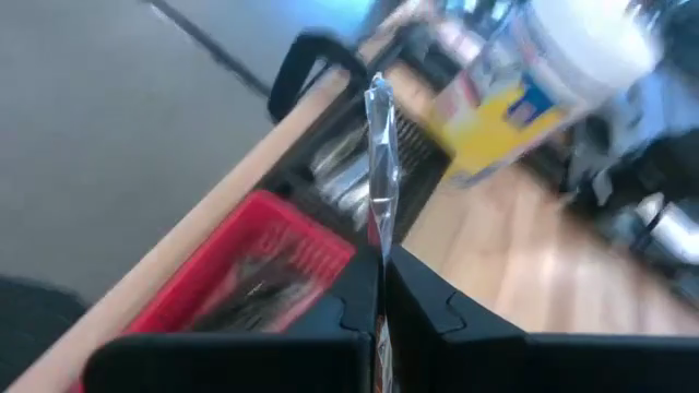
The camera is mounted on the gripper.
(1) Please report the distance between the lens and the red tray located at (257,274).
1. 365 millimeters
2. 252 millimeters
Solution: 2.
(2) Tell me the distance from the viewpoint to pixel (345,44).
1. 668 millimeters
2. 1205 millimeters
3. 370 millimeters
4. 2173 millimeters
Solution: 3.
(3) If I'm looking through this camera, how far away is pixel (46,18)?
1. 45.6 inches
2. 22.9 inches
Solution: 1.
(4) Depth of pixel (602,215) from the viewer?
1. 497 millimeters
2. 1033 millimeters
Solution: 1.
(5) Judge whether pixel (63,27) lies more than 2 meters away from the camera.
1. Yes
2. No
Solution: 2.
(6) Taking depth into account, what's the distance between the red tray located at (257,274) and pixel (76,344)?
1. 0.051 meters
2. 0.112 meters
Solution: 2.
